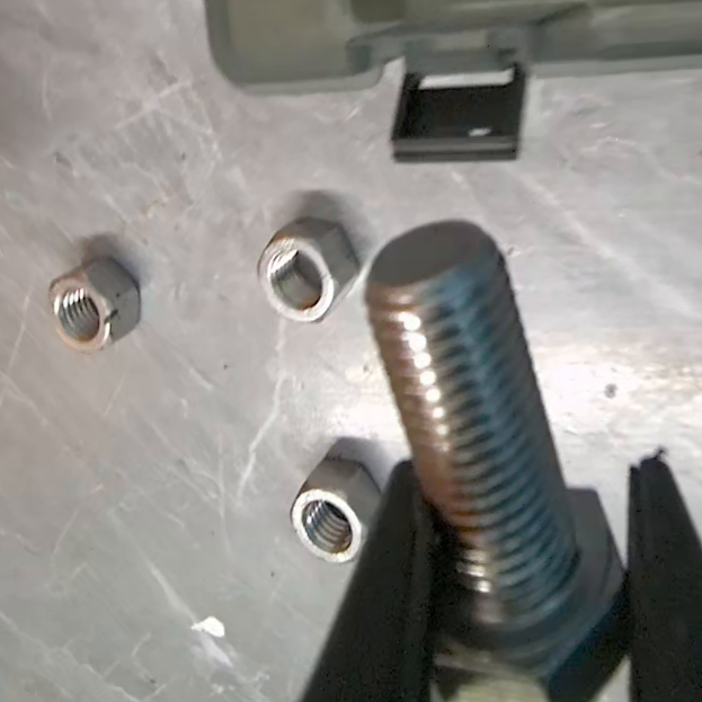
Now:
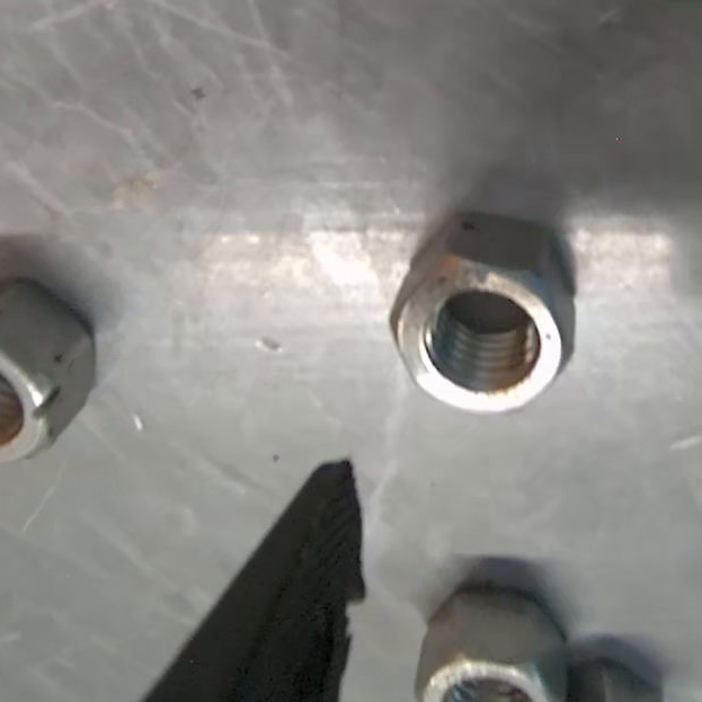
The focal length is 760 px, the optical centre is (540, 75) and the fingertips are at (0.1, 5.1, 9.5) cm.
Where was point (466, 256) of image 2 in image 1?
[290, 236]
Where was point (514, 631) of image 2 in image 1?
[343, 479]
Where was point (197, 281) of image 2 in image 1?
[185, 258]
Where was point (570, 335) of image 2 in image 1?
[348, 278]
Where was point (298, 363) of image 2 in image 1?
[232, 305]
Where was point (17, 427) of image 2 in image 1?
[97, 330]
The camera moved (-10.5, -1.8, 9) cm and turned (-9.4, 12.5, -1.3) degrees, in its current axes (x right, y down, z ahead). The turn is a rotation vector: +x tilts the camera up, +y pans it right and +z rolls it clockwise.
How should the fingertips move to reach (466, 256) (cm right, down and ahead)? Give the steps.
Match in image 1: (290, 236)
Lens distortion: small
Without the rotation = (290, 236) rotated by (9.4, -12.5, 1.3) degrees = (94, 110)
Disparity in x = 94 - 466 = -372 px
Pixels from centre = 94 - 540 = -446 px
Depth = (focal length * move right - pixels from centre * move ahead) / disparity = (760 * (-10.5) - (-446) * 9) / (-372) = (-7980 - (-4014)) / (-372) = -3966 / (-372) = 10.7 cm
Right of the camera ≈ -1.0 cm
Down from the camera ≈ 2.4 cm
From the fingertips = (right, down, depth) - fingertips = (-1.0, 2.4, 10.7) - (0.1, 5.1, 9.5) = (-1.1, -2.7, 1.2) cm
Between the fingers? no
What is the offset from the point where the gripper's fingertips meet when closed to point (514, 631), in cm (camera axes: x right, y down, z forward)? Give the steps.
Match in image 1: (343, 479)
Lens distortion: small
Without the rotation = (343, 479) rotated by (9.4, -12.5, 1.3) degrees = (166, 350)
Disparity in x = 166 - 514 = -348 px
Pixels from centre = 166 - 540 = -374 px
Depth = (focal length * move right - pixels from centre * move ahead) / disparity = (760 * (-10.5) - (-374) * 9) / (-348) = (-7980 - (-3366)) / (-348) = -4614 / (-348) = 13.3 cm
Right of the camera ≈ -0.4 cm
Down from the camera ≈ 9.1 cm
From the fingertips = (right, down, depth) - fingertips = (-0.4, 9.1, 13.3) - (0.1, 5.1, 9.5) = (-0.5, 4.0, 3.8) cm
Between the fingers? no
